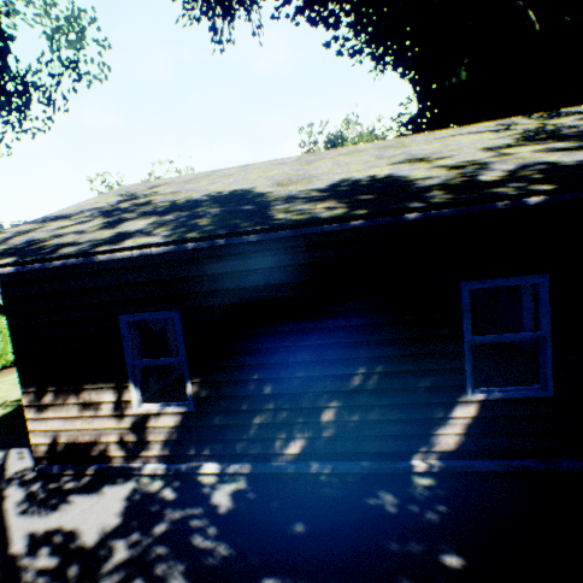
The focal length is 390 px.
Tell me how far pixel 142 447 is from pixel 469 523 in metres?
4.80

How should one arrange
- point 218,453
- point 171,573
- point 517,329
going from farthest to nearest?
point 517,329 > point 218,453 > point 171,573

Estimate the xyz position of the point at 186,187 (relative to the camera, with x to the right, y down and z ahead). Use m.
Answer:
(-2.31, -2.26, 8.44)

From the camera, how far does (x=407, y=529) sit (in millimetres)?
4382

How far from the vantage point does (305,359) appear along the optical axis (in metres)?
5.56

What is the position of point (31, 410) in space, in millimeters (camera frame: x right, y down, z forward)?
(-4466, 2039, 6379)

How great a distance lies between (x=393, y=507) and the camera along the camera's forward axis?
15.7ft

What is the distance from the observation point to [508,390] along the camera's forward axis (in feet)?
17.1

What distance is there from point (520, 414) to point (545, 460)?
2.24ft

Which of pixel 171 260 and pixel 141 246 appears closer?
pixel 141 246

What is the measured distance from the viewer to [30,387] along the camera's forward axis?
6336 millimetres

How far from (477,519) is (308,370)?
268cm

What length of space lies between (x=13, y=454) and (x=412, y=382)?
25.7 ft

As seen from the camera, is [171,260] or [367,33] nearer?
[171,260]

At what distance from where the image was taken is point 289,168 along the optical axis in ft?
27.5

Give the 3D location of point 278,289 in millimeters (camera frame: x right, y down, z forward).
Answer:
(-190, -20, 5519)

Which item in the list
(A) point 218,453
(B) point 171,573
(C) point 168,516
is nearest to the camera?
(B) point 171,573

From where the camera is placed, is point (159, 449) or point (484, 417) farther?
point (159, 449)

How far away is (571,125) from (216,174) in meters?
7.35

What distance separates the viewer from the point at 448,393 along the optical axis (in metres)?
5.30

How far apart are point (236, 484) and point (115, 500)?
182cm

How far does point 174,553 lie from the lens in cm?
432

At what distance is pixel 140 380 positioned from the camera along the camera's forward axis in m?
9.57
